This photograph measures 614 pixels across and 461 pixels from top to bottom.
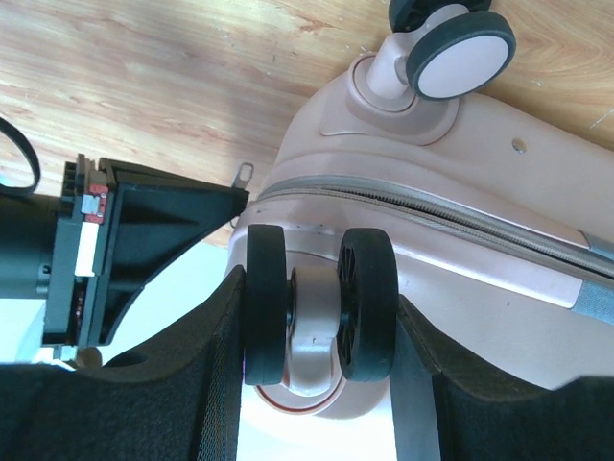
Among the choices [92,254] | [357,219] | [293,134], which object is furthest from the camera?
[293,134]

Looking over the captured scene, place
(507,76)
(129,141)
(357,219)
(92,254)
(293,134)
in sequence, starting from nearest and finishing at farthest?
(357,219) < (92,254) < (293,134) < (507,76) < (129,141)

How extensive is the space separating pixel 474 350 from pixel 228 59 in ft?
0.98

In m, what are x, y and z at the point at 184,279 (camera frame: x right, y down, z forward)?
(-0.207, 0.083, 0.718)

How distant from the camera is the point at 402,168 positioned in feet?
0.67

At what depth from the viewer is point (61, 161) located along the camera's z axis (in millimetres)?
594

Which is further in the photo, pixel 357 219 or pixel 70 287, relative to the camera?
pixel 70 287

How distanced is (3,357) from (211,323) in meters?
0.72

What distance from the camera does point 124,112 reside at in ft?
1.43

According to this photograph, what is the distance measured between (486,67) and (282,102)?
18.3cm

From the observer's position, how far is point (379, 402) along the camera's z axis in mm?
166

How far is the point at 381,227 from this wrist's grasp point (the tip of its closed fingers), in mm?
52

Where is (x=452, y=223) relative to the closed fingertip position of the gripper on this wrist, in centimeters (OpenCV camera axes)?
(6.3, -2.4, 5.2)

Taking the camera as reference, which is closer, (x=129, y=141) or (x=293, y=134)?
(x=293, y=134)

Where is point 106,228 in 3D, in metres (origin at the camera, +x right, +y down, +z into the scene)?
(-0.101, -0.001, 0.215)

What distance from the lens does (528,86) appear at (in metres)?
0.27

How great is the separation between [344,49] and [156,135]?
0.846ft

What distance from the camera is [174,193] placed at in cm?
24.2

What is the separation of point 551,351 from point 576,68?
17.2cm

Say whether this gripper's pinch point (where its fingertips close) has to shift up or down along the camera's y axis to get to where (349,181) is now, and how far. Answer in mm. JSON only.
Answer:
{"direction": "up", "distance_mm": 43}

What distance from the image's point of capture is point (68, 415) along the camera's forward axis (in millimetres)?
49

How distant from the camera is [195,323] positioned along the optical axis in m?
0.10

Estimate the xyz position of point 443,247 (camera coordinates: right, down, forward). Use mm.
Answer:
(65, 8, 193)

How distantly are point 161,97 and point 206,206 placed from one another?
7.50 inches

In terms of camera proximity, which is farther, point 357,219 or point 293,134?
point 293,134

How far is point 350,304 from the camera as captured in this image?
130 mm

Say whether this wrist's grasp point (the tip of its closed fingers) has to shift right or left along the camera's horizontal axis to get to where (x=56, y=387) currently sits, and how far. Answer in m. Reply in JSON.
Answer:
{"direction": "left", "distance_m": 0.038}
